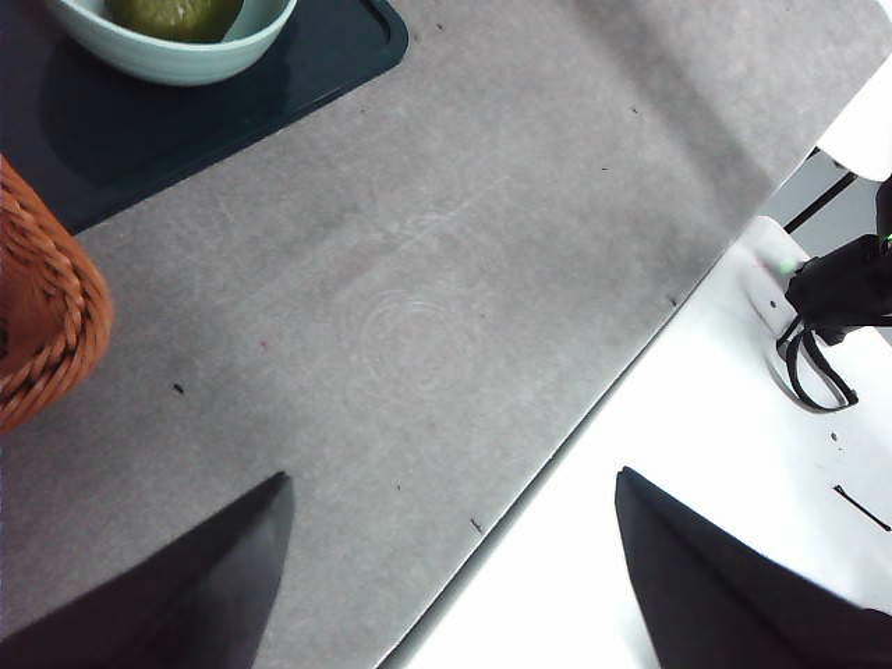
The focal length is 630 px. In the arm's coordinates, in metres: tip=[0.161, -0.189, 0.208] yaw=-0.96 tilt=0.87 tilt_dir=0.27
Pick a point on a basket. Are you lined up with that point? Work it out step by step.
Basket: at (35, 319)
Going straight down, the gripper lands at: (299, 576)
Offset right in the image ≈ -0.114 m
Offset up in the image ≈ 0.083 m
Image right, in the arm's axes = (cos(yaw), sin(yaw)) = (cos(-0.96), sin(-0.96)) = (0.574, -0.819)
Image up, in the arm's axes = (-sin(yaw), cos(yaw)) = (0.819, 0.574)
Move = offset right × image right + offset up × image up = -0.114 × (0.574, -0.819) + 0.083 × (0.819, 0.574) = (0.003, 0.141) m
New position = tip + move = (0.161, -0.189) + (0.003, 0.141) = (0.164, -0.048) m
Distance to move = √(0.003² + 0.141²) = 0.141 m
Lined up (within 0.02 m)? 0.141 ≥ 0.02, so no
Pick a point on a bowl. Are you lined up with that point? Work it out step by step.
Bowl: at (183, 57)
Going straight down, the gripper lands at: (299, 576)
Offset right in the image ≈ -0.085 m
Offset up in the image ≈ 0.212 m
Image right, in the arm's axes = (cos(yaw), sin(yaw)) = (cos(-0.96), sin(-0.96)) = (0.574, -0.819)
Image up, in the arm's axes = (-sin(yaw), cos(yaw)) = (0.819, 0.574)
Move = offset right × image right + offset up × image up = -0.085 × (0.574, -0.819) + 0.212 × (0.819, 0.574) = (0.125, 0.191) m
New position = tip + move = (0.161, -0.189) + (0.125, 0.191) = (0.286, 0.002) m
Distance to move = √(0.125² + 0.191²) = 0.228 m
Lined up (within 0.02 m)? 0.228 ≥ 0.02, so no
